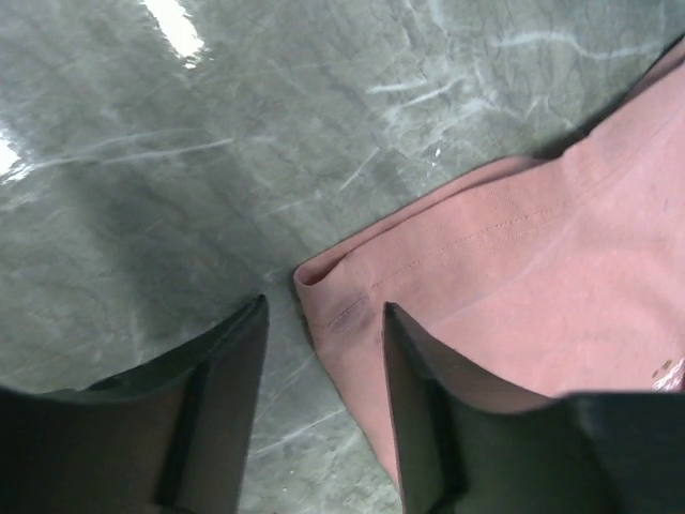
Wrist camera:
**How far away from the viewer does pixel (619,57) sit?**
18.9 cm

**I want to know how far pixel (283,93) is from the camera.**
12.8 cm

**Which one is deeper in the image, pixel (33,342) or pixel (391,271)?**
pixel (391,271)

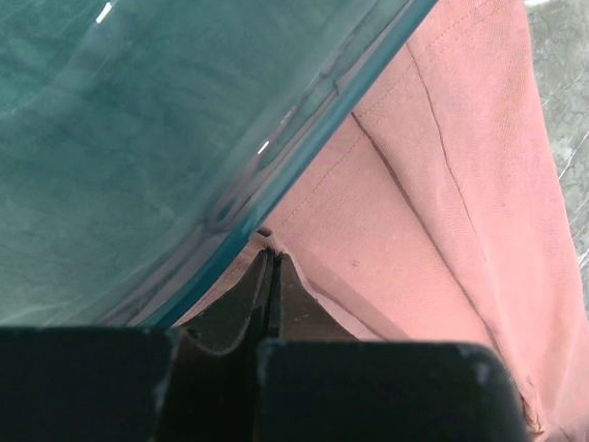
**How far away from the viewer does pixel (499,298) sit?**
27.5 cm

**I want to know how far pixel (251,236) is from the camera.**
16.9 cm

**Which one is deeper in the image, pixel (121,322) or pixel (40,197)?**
pixel (121,322)

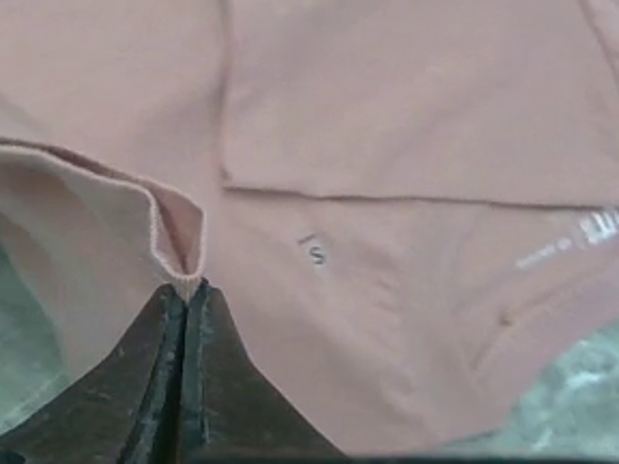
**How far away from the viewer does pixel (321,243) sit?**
34.5 cm

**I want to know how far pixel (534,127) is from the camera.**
37.1 cm

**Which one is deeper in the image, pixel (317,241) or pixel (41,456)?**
pixel (317,241)

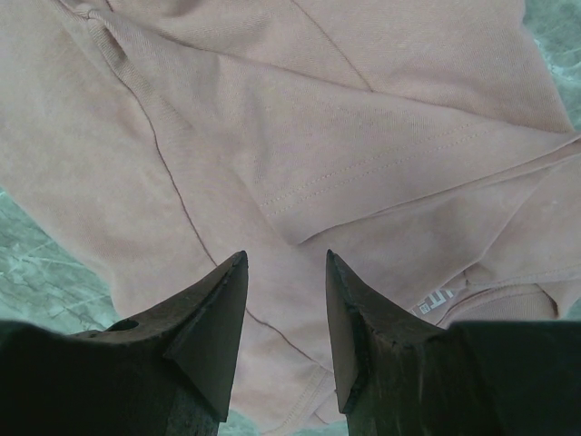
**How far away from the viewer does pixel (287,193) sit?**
18.3 cm

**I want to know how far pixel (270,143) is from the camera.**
17.4 cm

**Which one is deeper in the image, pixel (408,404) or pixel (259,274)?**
pixel (259,274)

